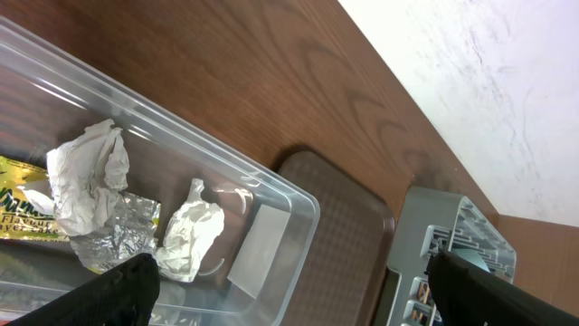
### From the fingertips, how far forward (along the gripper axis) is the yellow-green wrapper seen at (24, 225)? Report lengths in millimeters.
about 102 millimeters

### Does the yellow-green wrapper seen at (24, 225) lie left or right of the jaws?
left

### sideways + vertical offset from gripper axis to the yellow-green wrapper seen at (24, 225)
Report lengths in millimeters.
left 197 millimeters, down 63 millimeters

